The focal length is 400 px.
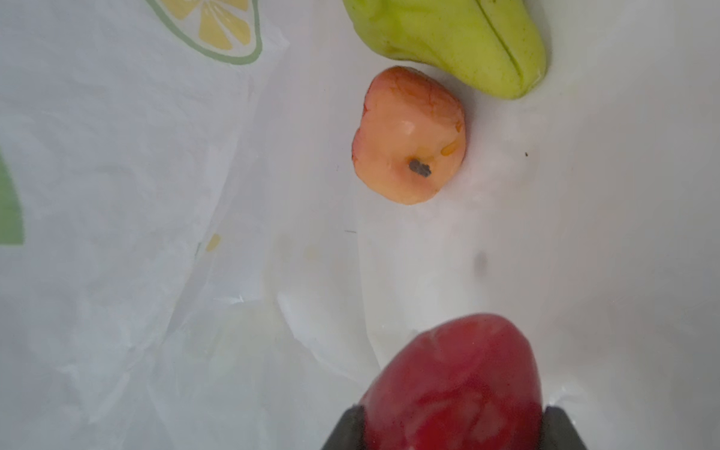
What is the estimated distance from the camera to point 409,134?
0.510 ft

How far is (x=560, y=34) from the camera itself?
0.125m

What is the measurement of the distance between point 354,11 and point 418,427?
139 millimetres

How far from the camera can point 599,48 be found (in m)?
0.115

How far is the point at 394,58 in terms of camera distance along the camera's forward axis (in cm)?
16.3

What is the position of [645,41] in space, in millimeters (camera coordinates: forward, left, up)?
(103, -84, 50)

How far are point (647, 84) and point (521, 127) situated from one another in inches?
1.80

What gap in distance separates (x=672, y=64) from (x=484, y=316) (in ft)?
0.280

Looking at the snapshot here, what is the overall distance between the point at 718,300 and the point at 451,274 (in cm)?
10.3

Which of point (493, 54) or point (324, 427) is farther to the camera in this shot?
point (324, 427)

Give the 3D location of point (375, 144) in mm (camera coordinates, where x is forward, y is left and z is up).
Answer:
(163, -8, 31)

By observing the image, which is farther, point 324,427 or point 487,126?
point 324,427

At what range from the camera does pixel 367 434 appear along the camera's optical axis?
86 millimetres

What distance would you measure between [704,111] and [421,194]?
104mm

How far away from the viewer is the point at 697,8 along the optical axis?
0.091 meters

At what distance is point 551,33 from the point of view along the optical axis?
0.420 ft

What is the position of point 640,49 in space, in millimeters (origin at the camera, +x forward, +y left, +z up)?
(105, -83, 49)

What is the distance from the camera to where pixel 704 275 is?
0.325 ft

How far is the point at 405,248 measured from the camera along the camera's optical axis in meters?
0.211
